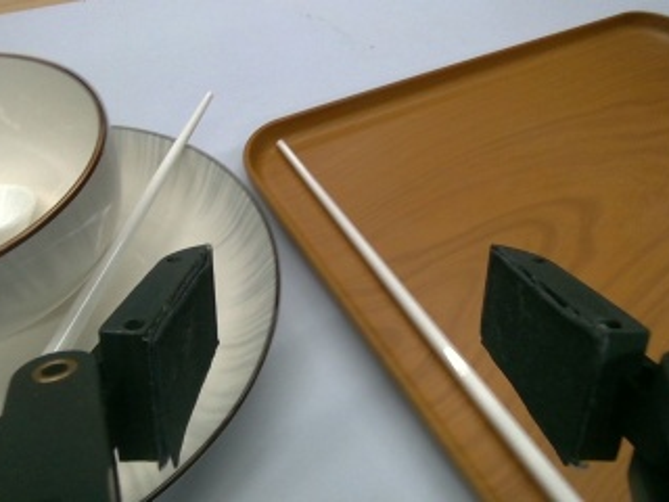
**Please determine whether pixel [385, 262] is closer to the camera than pixel [394, 383].**
No.

**Please determine whether the tray chopstick near [417, 310] is closer to the camera than pixel [151, 120].**
Yes.

**Please determine whether pixel [435, 444] is closer to the camera than pixel [289, 36].**
Yes.

